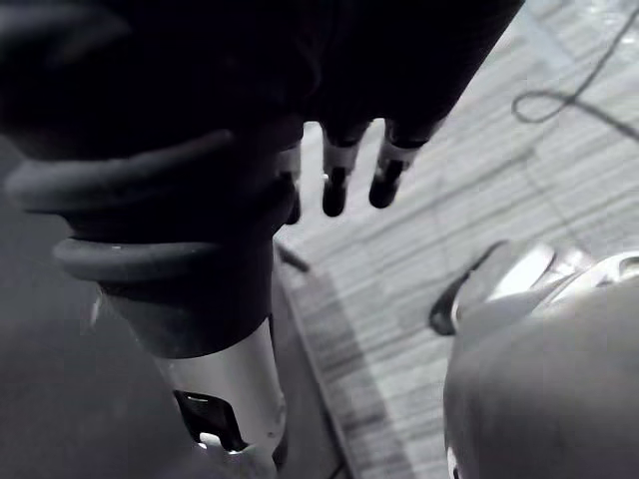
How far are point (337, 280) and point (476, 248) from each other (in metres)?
0.28

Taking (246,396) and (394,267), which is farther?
(394,267)

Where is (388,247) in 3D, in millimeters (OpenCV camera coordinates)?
(164, -6, 644)

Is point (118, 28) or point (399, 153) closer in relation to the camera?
point (118, 28)

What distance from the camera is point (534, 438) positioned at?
0.296 ft

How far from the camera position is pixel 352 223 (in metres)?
0.69

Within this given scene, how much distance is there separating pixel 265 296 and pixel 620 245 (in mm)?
646

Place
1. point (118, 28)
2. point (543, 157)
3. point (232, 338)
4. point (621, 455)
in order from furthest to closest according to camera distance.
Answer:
point (543, 157) → point (621, 455) → point (232, 338) → point (118, 28)

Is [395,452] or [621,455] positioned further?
[395,452]

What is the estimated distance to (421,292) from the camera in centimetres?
59.6

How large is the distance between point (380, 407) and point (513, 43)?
78.0 cm

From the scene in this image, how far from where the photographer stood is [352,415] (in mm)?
601

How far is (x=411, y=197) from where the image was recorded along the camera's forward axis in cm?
64.5

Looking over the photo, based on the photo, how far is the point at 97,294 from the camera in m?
0.20

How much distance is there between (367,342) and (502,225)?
0.34 metres

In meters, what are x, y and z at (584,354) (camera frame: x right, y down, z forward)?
(0.106, 0.041, 0.116)

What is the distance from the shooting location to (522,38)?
0.61m

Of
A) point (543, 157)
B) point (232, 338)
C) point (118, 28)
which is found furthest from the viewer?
point (543, 157)

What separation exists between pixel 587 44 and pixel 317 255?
2.180 feet

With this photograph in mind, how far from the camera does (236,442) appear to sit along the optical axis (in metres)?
0.10

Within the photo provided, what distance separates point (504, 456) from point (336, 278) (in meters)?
0.58

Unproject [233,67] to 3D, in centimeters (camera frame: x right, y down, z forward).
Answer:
(-1.2, -2.8, 4.6)

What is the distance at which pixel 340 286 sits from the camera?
0.67 metres
